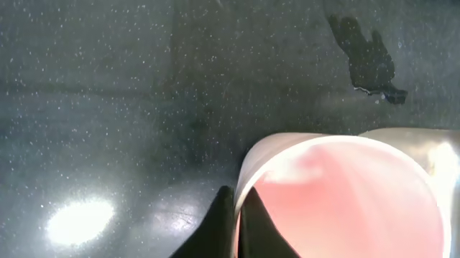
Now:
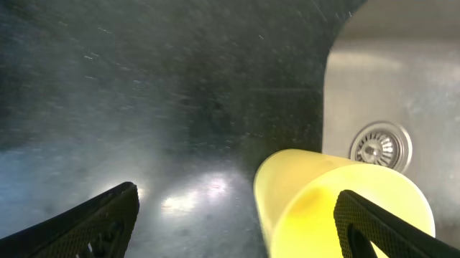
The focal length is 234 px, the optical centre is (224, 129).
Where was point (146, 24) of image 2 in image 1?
[121, 168]
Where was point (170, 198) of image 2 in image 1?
out of view
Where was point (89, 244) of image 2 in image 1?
on the gripper
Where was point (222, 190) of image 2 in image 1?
out of view
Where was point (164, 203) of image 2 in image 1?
out of view
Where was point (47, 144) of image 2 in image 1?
out of view
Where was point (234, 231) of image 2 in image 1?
out of view
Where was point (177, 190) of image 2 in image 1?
out of view
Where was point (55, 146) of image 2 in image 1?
out of view
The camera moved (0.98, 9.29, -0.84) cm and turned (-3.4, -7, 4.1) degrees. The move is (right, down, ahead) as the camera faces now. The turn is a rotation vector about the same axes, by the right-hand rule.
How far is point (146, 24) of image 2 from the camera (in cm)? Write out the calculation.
Match in image 1: (121, 168)
Lens distortion: small
Corrected for the turn = (121, 168) rotated by (3.4, 7, -4.1) degrees = (157, 158)
Parallax in y = 158 - 24 = 134 px
Pixels from centre = 158 - 129 = 29 px
Depth = (focal length × move down - pixels from centre × move ahead) / parallax = (234 × 9.29 - 29 × (-0.84)) / 134 = (2173.86 - (-24.36)) / 134 = 2198.22 / 134 = 16.4 cm
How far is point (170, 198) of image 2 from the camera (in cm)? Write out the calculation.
Match in image 1: out of view, so can't triangulate
Depth by eye ≈ 17.6 cm
